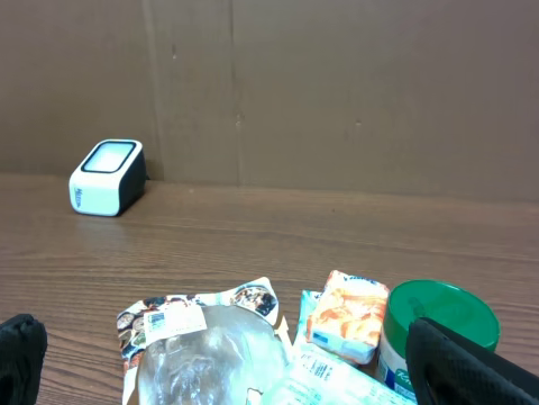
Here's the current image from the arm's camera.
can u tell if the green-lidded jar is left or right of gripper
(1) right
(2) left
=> 1
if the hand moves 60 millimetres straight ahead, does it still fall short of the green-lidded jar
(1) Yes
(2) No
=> 1
